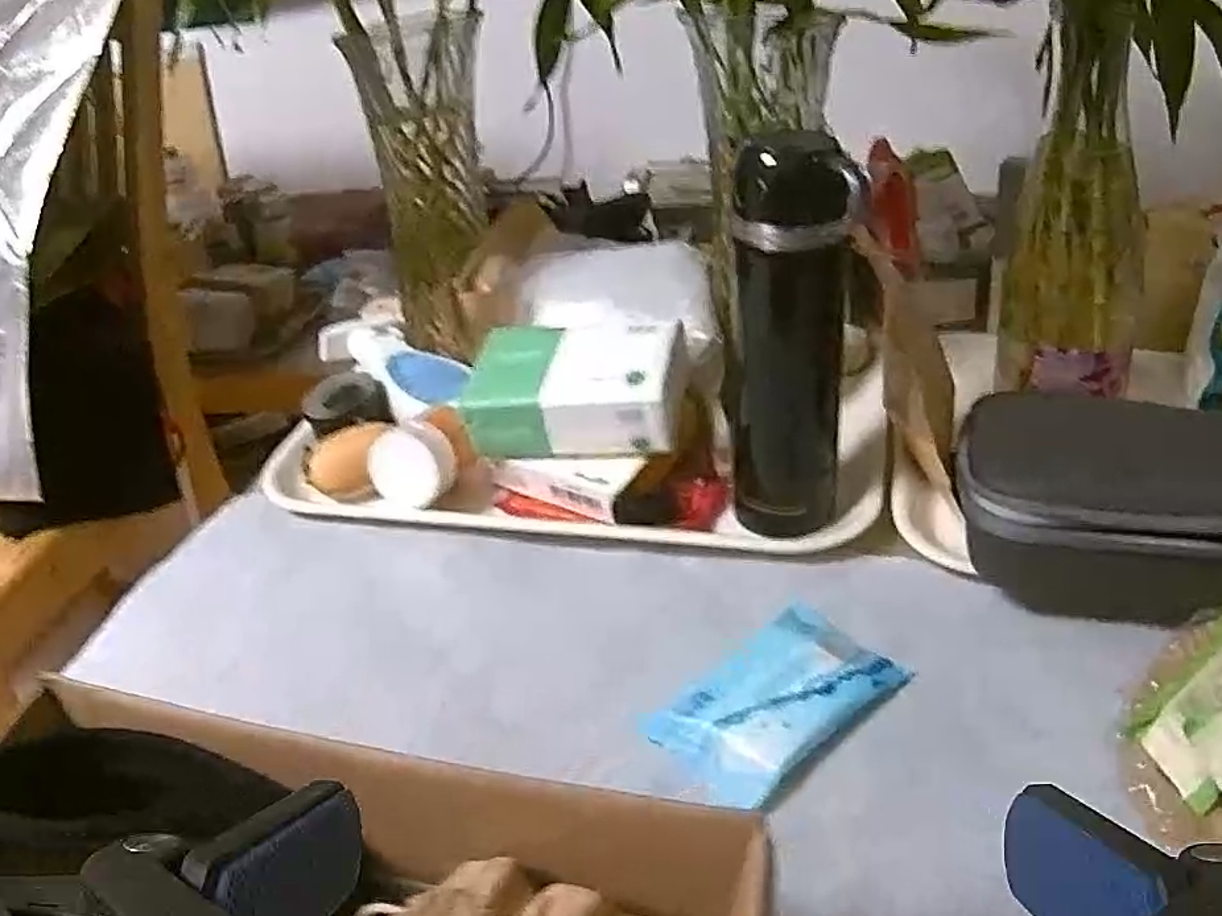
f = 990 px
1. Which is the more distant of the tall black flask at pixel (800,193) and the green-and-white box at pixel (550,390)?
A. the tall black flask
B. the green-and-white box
B. the green-and-white box
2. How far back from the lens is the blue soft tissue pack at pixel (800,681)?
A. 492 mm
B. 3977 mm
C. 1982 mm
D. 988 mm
A. 492 mm
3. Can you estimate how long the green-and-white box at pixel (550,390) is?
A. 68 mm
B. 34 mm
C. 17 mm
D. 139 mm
D. 139 mm
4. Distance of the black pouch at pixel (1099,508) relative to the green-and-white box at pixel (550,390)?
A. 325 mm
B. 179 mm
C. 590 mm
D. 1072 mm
A. 325 mm
